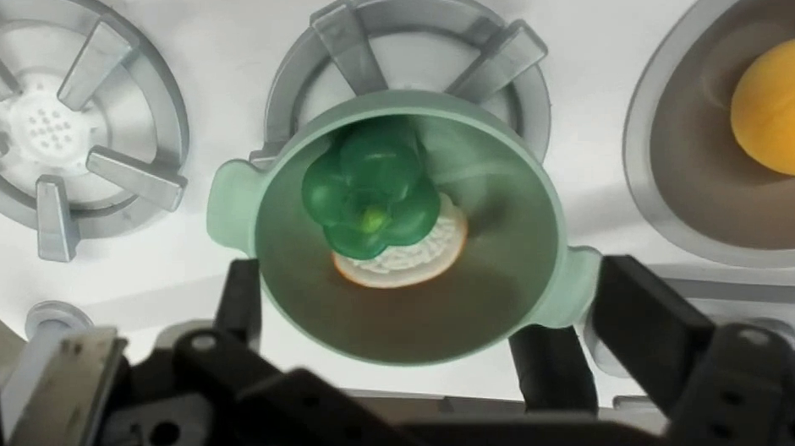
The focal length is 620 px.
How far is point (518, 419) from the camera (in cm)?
9.7
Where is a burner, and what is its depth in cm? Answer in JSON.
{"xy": [59, 98], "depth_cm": 28.1}
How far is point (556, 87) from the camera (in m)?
0.280
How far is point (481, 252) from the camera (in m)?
0.268
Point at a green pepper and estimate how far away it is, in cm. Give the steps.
Location: (371, 197)
Edge pixels: (308, 213), (424, 168)
Size in the image = sqrt((424 - 308)^2 + (213 - 168)^2) = 124 px
Actual size ≈ 4.5 cm
Depth = focal length * actual size / size in the image = 620 * 4.5 / 124 = 22.5 cm
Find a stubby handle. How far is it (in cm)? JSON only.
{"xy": [239, 178], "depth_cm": 23.1}
